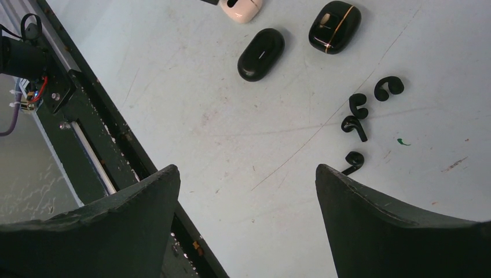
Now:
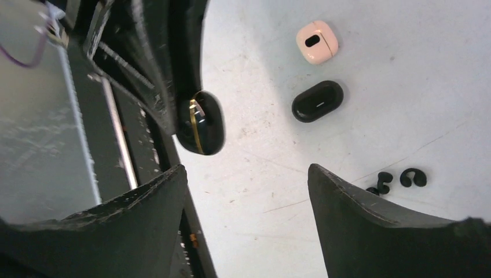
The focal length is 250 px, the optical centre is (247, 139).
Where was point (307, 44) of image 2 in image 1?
[230, 5]
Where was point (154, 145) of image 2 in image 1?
[131, 166]
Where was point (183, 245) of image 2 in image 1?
[185, 255]
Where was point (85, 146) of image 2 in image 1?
[74, 193]
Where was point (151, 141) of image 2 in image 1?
[127, 163]
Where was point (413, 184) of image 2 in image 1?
[390, 95]
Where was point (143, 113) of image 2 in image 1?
[113, 139]
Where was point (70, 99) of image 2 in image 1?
[51, 155]
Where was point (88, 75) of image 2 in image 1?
[59, 126]
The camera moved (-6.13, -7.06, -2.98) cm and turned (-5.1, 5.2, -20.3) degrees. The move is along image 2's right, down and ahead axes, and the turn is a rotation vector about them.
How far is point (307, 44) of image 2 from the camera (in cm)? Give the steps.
Same point in image 1: (230, 5)
Lens distortion: small
Without the rotation = (230, 5) rotated by (5.1, -5.2, 20.3) degrees = (260, -26)
Parallax in y = -26 − 44 = -70 px
Pixels from centre = -26 − 139 = -165 px
Depth = (focal length × move down − pixels from centre × move ahead) / parallax = (250 × (-7.06) − (-165) × (-2.98)) / (-70) = (-1765 − 491.7) / (-70) = -2256.7 / (-70) = 32.2 cm
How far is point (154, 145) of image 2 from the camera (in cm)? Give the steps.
Same point in image 1: (131, 166)
Lens distortion: small
Without the rotation = (131, 166) rotated by (5.1, -5.2, 20.3) degrees = (104, 97)
Parallax in x = 104 − 154 = -50 px
Pixels from centre = 104 − 247 = -143 px
Depth = (focal length × move right − pixels from centre × move ahead) / parallax = (250 × (-6.13) − (-143) × (-2.98)) / (-50) = (-1532.5 − 426.14) / (-50) = -1958.64 / (-50) = 39.2 cm
